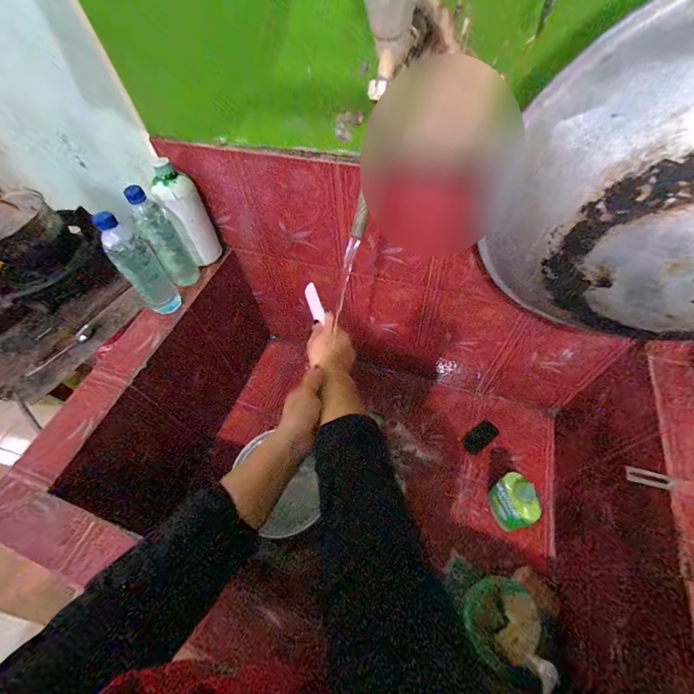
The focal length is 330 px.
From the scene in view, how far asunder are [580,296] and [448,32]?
1.192 feet

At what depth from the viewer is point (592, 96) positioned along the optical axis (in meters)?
0.33

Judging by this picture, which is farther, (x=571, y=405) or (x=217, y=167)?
(x=571, y=405)

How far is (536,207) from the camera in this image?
415 mm

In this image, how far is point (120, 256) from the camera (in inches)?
24.53

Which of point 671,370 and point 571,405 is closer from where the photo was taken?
point 671,370

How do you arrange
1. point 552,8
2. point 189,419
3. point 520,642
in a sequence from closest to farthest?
point 552,8 → point 520,642 → point 189,419

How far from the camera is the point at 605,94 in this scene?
32.4 cm

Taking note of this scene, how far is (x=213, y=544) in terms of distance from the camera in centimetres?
40.1

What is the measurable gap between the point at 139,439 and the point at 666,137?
92.7 centimetres

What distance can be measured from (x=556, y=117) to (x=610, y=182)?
9.3 centimetres

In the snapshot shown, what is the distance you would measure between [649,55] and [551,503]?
0.86m

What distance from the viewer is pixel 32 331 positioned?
3.071 feet

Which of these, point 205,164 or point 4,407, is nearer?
point 205,164

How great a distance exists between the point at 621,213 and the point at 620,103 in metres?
0.10

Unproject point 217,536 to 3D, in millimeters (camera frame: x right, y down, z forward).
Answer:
(-158, 230, 405)

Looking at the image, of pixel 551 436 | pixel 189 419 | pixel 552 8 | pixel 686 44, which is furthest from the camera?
pixel 551 436

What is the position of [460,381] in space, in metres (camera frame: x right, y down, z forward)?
(0.319, 0.096, 0.939)

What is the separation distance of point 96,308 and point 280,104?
723 millimetres

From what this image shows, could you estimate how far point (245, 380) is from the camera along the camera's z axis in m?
0.92

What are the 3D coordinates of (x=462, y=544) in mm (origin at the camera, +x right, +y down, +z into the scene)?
(283, 487, 819)

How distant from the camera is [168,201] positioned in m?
0.66

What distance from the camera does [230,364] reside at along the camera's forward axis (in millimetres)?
861
